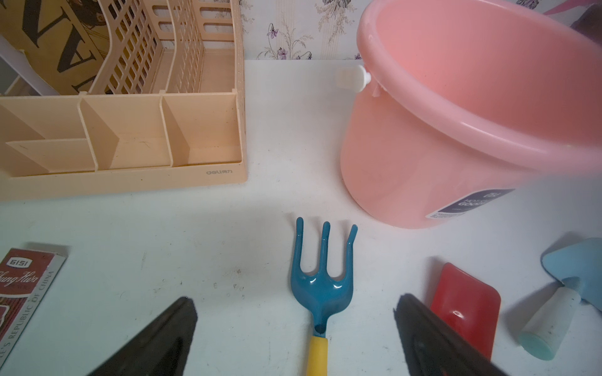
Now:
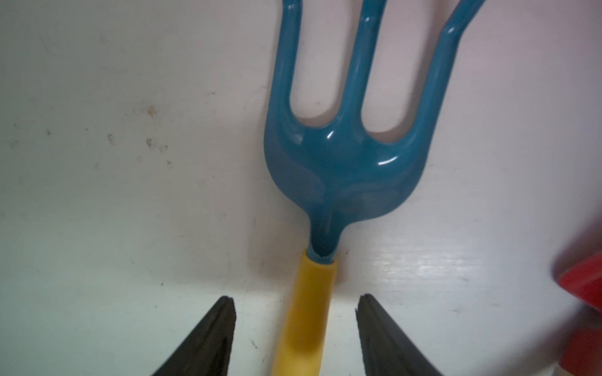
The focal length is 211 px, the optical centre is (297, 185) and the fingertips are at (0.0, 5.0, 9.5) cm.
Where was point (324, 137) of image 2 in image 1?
[313, 279]
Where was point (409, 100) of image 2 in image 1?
[342, 265]
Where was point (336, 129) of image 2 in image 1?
[318, 276]
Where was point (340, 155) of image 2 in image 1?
[321, 286]
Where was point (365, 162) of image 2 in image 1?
[331, 289]
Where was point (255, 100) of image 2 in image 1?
[285, 266]
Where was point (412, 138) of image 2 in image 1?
[346, 278]
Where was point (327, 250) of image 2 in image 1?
[322, 330]
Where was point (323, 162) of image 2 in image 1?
[315, 290]
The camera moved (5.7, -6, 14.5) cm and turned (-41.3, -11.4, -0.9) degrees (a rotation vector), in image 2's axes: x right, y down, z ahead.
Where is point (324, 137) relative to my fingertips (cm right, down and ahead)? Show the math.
Same point in image 1: (313, 279)
Lens distortion: small, but non-square pixels can throw off triangulation
Estimated depth ≈ 9.1 cm
Right of the camera = (x − centre x) × depth ÷ focal length = (324 − 297) × 9.1 ÷ 211 = 1.2 cm
Down from the camera = (y − centre y) × depth ÷ focal length = (137 − 185) × 9.1 ÷ 211 = -2.1 cm
Offset = (right, down, depth) − fingertips = (1.2, -2.1, 9.1) − (0.0, 5.0, 9.5) = (1.2, -7.1, -0.4) cm
Between the fingers? no
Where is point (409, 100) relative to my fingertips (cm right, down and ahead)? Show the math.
Same point in image 1: (342, 265)
Lens distortion: small, but non-square pixels can throw off triangulation
Estimated depth ≈ 8.9 cm
Right of the camera ≈ 4.8 cm
Down from the camera ≈ -3.4 cm
Offset = (right, down, depth) − fingertips = (4.8, -3.4, 8.9) − (0.0, 5.0, 9.5) = (4.8, -8.4, -0.6) cm
Between the fingers? no
